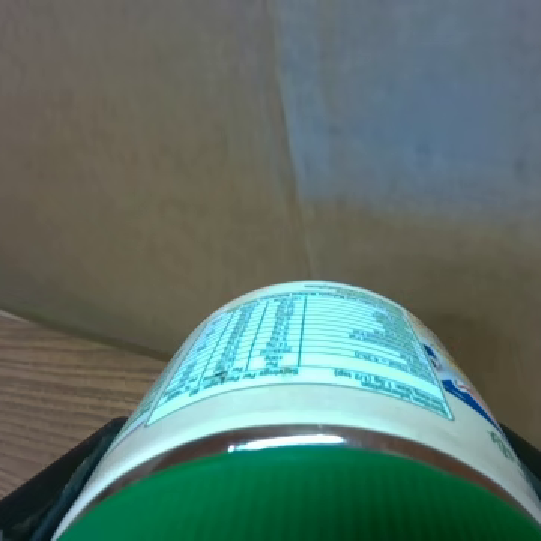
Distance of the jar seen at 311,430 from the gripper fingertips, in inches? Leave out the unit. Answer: 1.5
